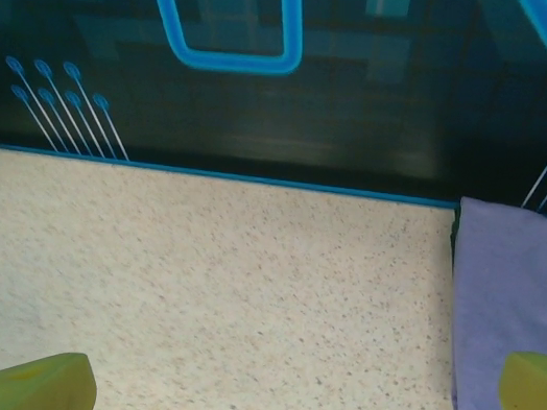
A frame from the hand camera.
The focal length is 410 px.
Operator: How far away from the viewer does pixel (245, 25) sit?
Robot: About 37.6 cm.
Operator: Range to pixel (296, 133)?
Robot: About 45.8 cm.
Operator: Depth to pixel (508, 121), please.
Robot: About 38.3 cm.
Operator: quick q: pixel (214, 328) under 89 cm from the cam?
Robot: Yes.
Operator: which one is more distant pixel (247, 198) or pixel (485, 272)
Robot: Pixel (247, 198).
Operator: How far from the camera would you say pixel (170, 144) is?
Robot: About 52.0 cm.
